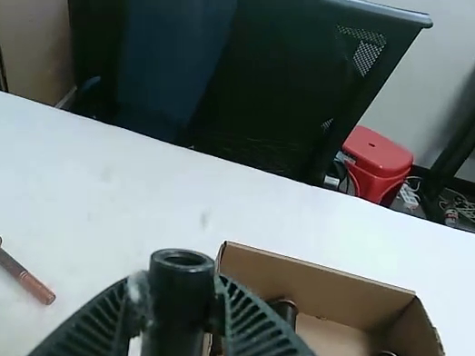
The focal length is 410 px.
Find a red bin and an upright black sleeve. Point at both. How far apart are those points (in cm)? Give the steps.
Red bin: pixel (375, 160), depth ~ 176.0 cm
Upright black sleeve: pixel (173, 312), depth ~ 12.3 cm
Gap across the image ~ 82.1 cm
Depth gap = 176.0 - 12.3 = 163.7 cm
Distance = sqrt(gap across the image**2 + depth gap**2) = sqrt(82.1**2 + 163.7**2) = 183.1 cm
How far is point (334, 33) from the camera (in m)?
0.571
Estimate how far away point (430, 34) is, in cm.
240.4
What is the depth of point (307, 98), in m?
0.688
